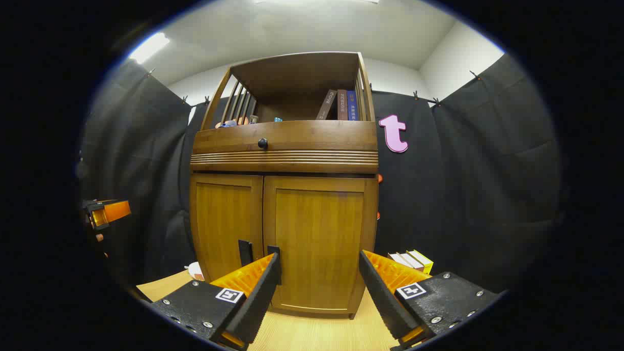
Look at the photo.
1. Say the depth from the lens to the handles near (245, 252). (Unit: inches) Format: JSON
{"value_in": 13.3}
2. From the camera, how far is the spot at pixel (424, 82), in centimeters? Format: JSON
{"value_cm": 158.6}
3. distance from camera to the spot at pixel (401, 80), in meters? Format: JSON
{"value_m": 1.649}
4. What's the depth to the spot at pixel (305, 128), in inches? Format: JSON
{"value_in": 15.6}
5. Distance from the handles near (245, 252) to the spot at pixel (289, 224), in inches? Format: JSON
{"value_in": 5.6}
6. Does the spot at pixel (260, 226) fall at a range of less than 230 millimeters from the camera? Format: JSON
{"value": false}
